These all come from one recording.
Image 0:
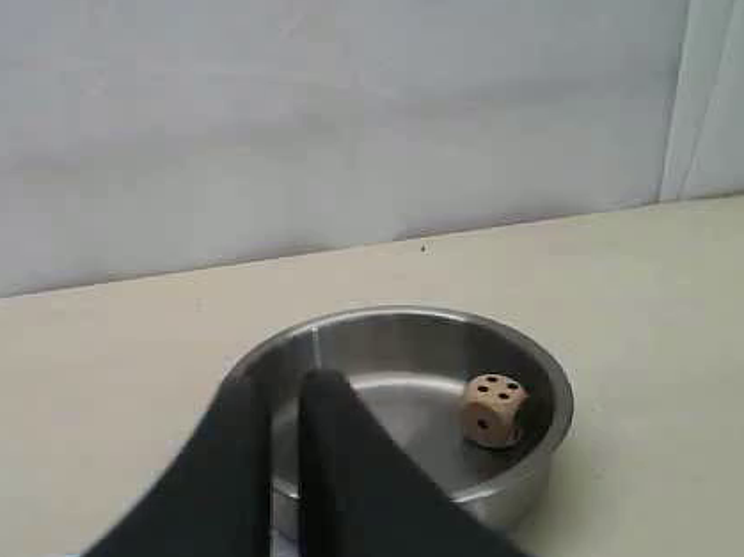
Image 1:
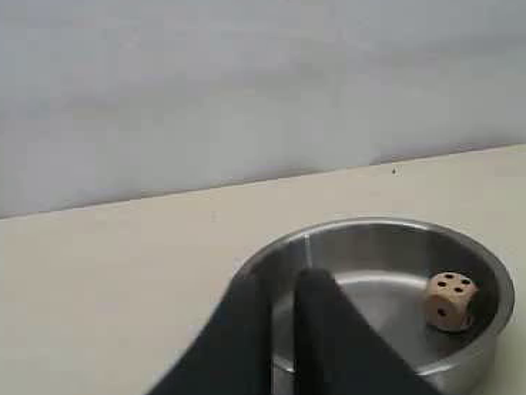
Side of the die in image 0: right.
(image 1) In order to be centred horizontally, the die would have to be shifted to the left.
